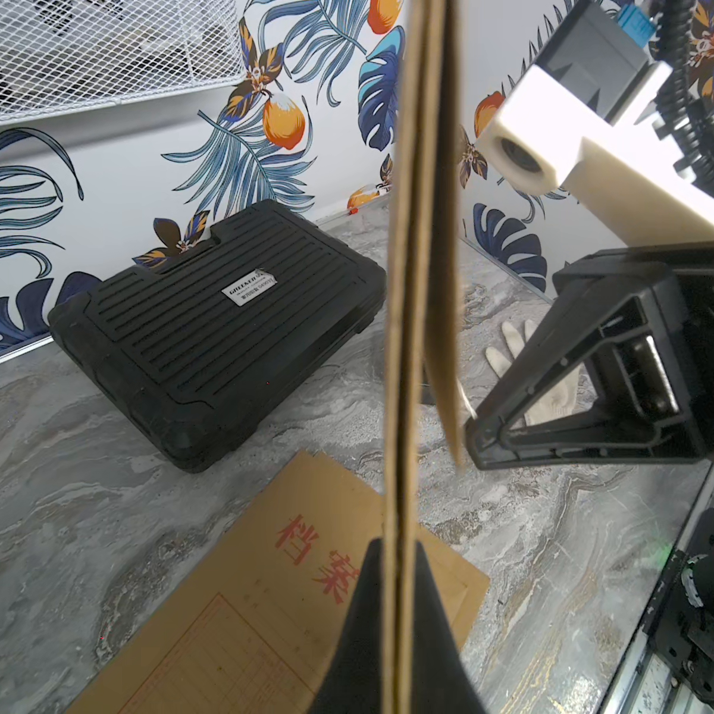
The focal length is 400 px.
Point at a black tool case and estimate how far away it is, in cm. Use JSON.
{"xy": [195, 340], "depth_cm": 47.7}
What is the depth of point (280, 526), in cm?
43.5
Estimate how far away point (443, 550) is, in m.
0.444
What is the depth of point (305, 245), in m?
0.613
